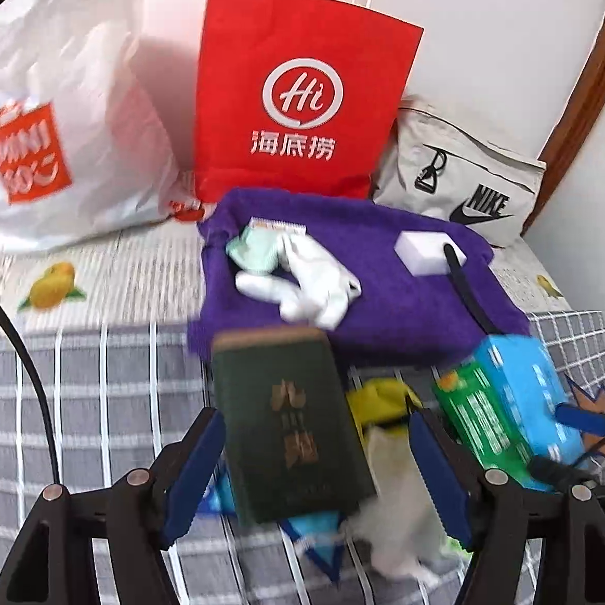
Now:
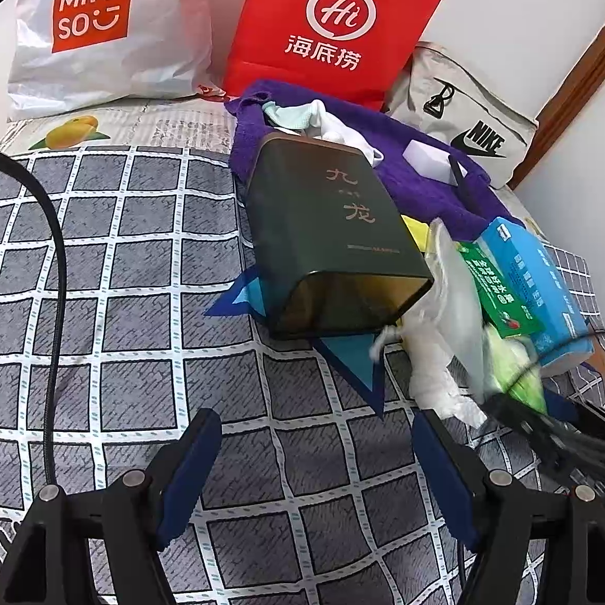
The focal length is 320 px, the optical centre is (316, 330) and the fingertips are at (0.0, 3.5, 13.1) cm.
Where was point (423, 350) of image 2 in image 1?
[382, 537]
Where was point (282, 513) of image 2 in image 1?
out of view
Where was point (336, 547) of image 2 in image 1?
out of view
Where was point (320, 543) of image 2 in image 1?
out of view
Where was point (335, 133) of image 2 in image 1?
[303, 276]
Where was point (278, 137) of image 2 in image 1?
[221, 349]
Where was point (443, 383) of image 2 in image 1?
[402, 559]
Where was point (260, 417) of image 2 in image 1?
[236, 595]
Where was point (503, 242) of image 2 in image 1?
[496, 370]
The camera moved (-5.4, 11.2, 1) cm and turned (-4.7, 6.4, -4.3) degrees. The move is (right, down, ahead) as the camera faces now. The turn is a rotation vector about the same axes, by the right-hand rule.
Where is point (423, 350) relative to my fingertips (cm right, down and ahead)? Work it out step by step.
Same point in image 1: (382, 537)
Lens distortion: too large to triangulate
Estimated depth: about 18.4 cm
Right of the camera: about 6.4 cm
Down from the camera: about 1.2 cm
From the fingertips = (right, down, depth) - fingertips = (6.4, 1.2, 18.4) - (0.0, 3.5, 13.1) = (6.4, -2.3, 5.3) cm
Is that point where the fingertips would close? no
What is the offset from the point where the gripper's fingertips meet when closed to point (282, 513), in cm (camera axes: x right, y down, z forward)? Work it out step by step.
Same point in image 1: out of view, so can't triangulate
Estimated depth: about 12.2 cm
Right of the camera: about -1.5 cm
Down from the camera: about 7.9 cm
From the fingertips = (right, down, depth) - fingertips = (-1.5, 7.9, 12.2) - (0.0, 3.5, 13.1) = (-1.5, 4.4, -0.9) cm
Is that point where the fingertips would close? no
